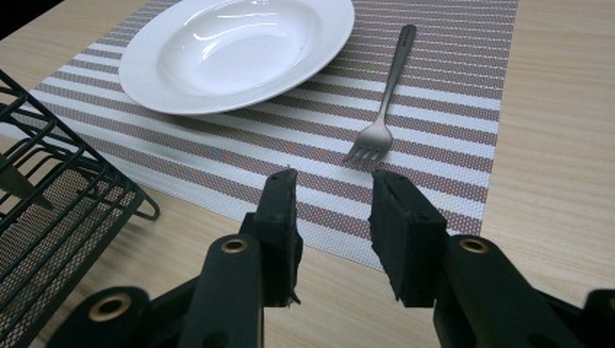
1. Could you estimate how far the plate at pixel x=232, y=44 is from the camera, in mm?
The plate at pixel x=232, y=44 is at a depth of 318 millimetres.
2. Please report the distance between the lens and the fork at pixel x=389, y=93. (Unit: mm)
The z-distance from the camera to the fork at pixel x=389, y=93 is 241 millimetres.
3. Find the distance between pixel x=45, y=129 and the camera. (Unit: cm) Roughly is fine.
The distance from the camera to pixel x=45, y=129 is 14 centimetres.
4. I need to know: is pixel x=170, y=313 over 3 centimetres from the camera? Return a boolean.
true
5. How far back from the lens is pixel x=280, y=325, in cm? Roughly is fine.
The z-distance from the camera to pixel x=280, y=325 is 16 centimetres.
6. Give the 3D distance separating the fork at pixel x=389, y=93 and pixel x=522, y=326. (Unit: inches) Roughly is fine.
The 3D distance between the fork at pixel x=389, y=93 and pixel x=522, y=326 comes to 8 inches.
